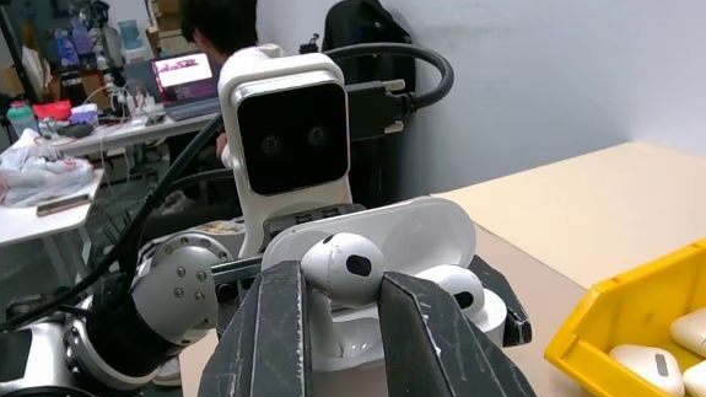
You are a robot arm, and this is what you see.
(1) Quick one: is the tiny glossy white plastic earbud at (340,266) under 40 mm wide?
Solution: yes
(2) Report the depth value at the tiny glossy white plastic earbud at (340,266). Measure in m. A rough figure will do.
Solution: Around 0.10 m.
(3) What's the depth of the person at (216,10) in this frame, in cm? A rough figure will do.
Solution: Around 122 cm.
